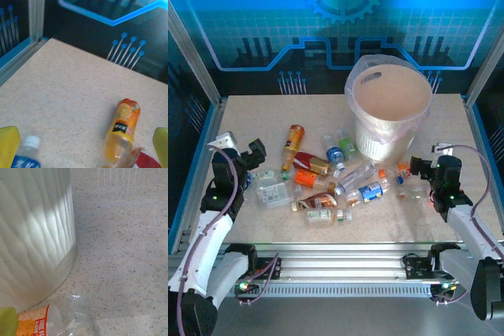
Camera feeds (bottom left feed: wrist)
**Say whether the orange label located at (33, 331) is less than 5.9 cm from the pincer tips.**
no

